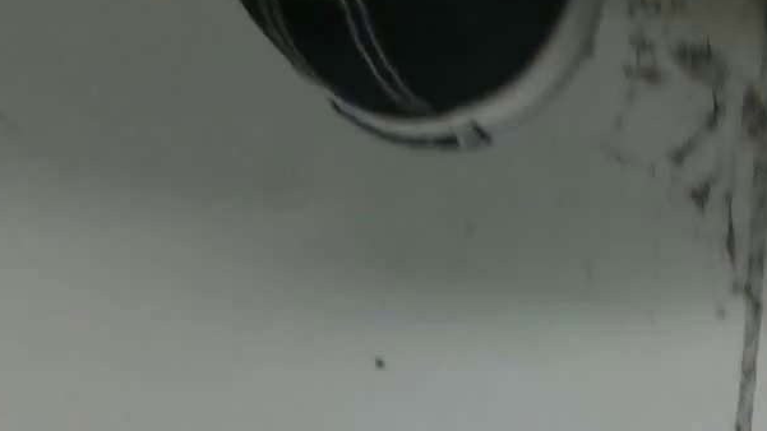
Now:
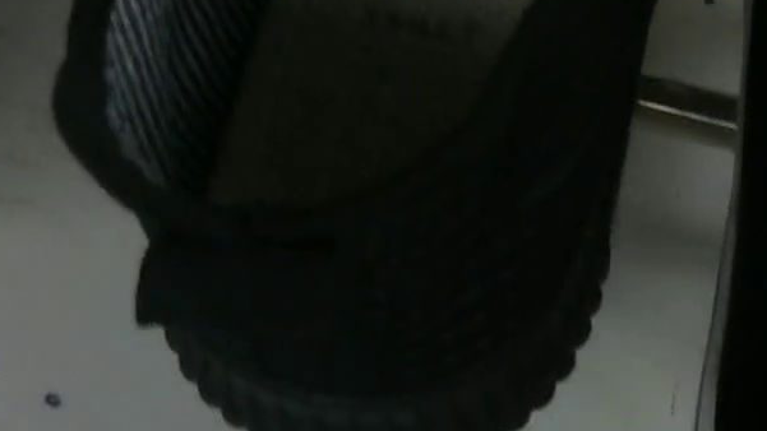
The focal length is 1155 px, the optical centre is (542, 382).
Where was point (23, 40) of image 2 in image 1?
out of view
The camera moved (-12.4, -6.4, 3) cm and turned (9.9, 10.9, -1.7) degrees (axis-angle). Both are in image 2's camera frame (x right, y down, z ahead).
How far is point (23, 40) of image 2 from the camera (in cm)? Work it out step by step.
Same point in image 1: out of view, so can't triangulate
Estimated depth ≈ 32.4 cm
